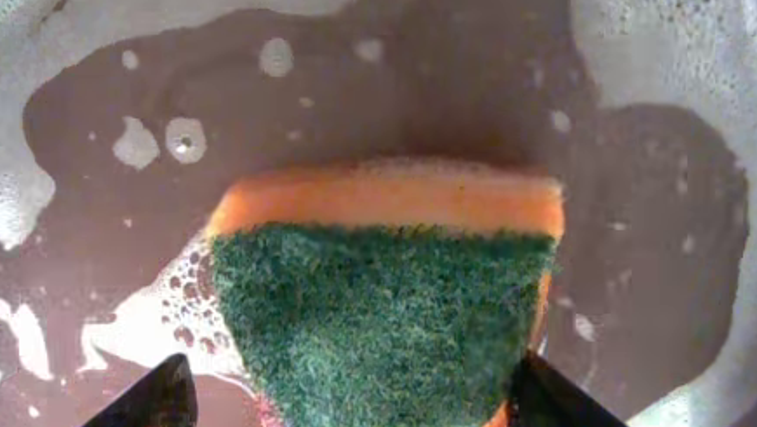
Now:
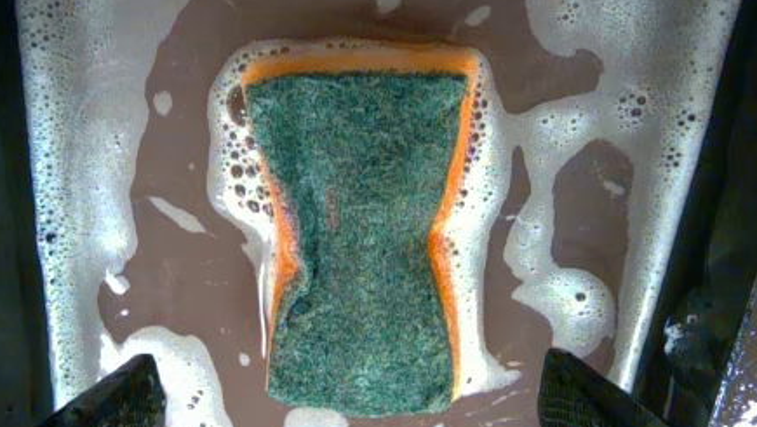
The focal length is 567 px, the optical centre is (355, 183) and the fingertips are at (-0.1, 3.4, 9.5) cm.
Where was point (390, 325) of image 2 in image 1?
out of view
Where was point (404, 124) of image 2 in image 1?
[454, 318]
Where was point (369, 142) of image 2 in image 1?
[399, 338]
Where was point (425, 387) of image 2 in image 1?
out of view
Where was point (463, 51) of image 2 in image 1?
[541, 183]
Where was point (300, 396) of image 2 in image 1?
out of view
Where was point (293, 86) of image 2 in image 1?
[281, 246]
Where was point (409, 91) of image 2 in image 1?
[464, 270]
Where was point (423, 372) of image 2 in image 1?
out of view
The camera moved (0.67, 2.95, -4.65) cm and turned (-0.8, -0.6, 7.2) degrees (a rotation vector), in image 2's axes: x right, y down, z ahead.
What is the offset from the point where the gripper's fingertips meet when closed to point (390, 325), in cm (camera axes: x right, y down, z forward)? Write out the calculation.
Match in image 1: out of view, so can't triangulate
Depth ≈ 14.2 cm
Right of the camera = (x - centre x) × depth / focal length = (390 - 355) × 14.2 / 567 = 0.9 cm
Down from the camera = (y - centre y) × depth / focal length = (325 - 183) × 14.2 / 567 = 3.6 cm
Offset = (right, down, depth) - fingertips = (0.9, 3.6, 14.2) - (-0.1, 3.4, 9.5) = (1.0, 0.2, 4.7) cm
If I closed now, would that point be between the fingertips? no
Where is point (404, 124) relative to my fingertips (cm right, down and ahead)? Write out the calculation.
Match in image 1: (454, 318)
Lens distortion: small
With the camera's turn undone = (454, 318) rotated by (0.8, 0.6, -7.2) degrees = (475, 296)
Shift in y = 296 - 124 = 172 px
Pixels from centre = 296 - 183 = 113 px
Depth = (focal length × move down - pixels from centre × move ahead) / shift = (567 × 2.95 - 113 × (-4.65)) / 172 = (1672.65 - (-525.45)) / 172 = 2198.1 / 172 = 12.8 cm
Right of the camera = (x - centre x) × depth / focal length = (404 - 355) × 12.8 / 567 = 1.1 cm
Down from the camera = (y - centre y) × depth / focal length = (124 - 183) × 12.8 / 567 = -1.3 cm
Offset = (right, down, depth) - fingertips = (1.1, -1.3, 12.8) - (-0.1, 3.4, 9.5) = (1.2, -4.7, 3.3) cm
If I closed now, would that point be between the fingertips? no
